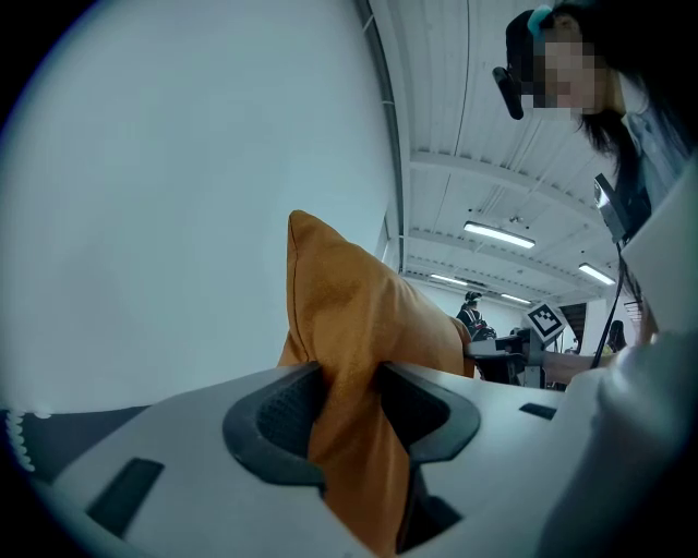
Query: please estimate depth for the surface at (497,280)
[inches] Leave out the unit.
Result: 148.2
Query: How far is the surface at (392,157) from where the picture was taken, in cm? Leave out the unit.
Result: 168.6
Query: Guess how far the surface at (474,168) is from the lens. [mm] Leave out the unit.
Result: 1306
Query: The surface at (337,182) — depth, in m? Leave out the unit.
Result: 0.776
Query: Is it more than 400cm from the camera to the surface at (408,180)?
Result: no
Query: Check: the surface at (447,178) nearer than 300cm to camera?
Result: yes
